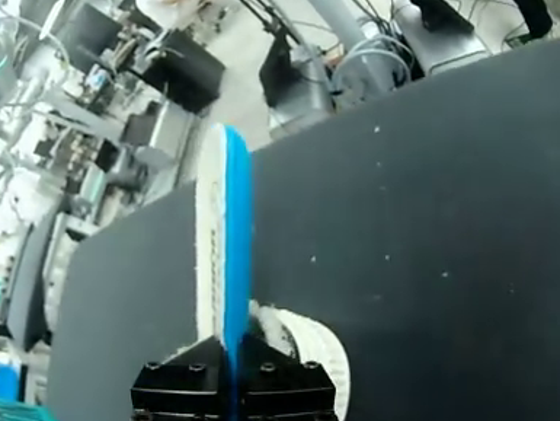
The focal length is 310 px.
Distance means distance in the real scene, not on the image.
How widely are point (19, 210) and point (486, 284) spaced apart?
5.289 m

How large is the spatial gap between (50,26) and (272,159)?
5693mm

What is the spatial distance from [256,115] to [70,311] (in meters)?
1.420

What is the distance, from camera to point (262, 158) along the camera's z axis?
277 mm

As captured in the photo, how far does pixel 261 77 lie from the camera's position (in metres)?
0.880

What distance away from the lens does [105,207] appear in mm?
2671

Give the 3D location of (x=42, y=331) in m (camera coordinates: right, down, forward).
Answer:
(-0.898, 0.465, 0.857)

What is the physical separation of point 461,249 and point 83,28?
2.306 meters

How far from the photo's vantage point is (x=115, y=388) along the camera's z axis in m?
0.275

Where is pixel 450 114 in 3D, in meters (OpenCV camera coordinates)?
(0.115, -0.064, 0.175)

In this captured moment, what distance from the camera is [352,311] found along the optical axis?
0.548ft

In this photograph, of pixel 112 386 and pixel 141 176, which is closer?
pixel 112 386

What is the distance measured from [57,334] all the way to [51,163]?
321.3cm

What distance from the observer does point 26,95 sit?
1.227m

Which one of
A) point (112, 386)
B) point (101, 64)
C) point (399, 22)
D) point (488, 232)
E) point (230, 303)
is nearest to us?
point (230, 303)

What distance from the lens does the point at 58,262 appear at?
994 mm

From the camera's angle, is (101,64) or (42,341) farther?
(101,64)

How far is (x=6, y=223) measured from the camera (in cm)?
332.1

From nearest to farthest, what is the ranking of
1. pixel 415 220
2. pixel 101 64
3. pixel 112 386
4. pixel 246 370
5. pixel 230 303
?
pixel 246 370, pixel 230 303, pixel 415 220, pixel 112 386, pixel 101 64

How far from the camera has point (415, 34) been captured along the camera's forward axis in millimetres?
786

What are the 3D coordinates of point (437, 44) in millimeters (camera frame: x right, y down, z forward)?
(477, -481, 721)

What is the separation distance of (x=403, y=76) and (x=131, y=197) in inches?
80.82

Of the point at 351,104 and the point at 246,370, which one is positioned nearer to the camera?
the point at 246,370
